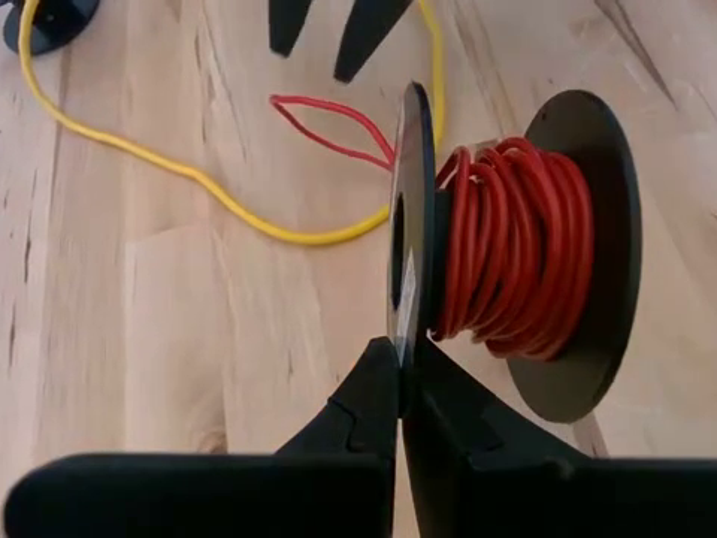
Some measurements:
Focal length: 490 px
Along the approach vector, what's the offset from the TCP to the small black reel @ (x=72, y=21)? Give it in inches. 8.9 inches.
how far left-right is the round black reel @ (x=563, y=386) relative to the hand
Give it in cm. 3.1 centimetres right.
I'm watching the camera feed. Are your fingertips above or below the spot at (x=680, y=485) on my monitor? Above.
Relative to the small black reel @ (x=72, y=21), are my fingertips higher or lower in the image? Lower.
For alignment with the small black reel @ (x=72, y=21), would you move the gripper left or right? Left.
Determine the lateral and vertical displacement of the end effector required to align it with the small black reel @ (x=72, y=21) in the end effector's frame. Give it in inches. 7.2 inches left, 3.9 inches up.
